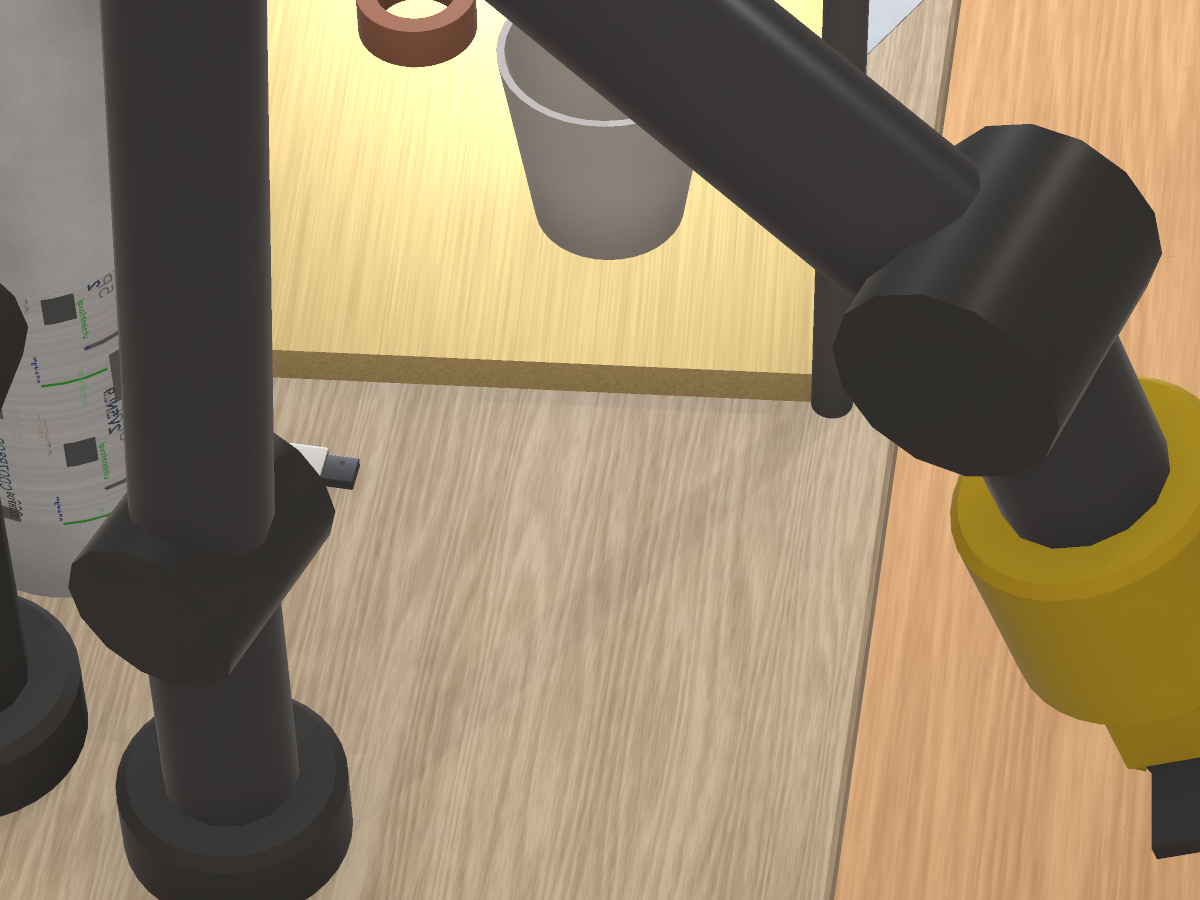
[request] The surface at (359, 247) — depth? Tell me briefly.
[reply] Looks like 1.68 metres.
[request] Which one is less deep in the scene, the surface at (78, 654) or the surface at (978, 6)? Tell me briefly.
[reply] The surface at (78, 654) is in front.
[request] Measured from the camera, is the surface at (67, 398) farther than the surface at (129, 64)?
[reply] Yes.
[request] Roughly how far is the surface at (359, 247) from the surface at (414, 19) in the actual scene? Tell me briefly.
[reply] I get 0.11 metres.
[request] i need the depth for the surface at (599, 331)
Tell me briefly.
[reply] That's 1.65 metres.
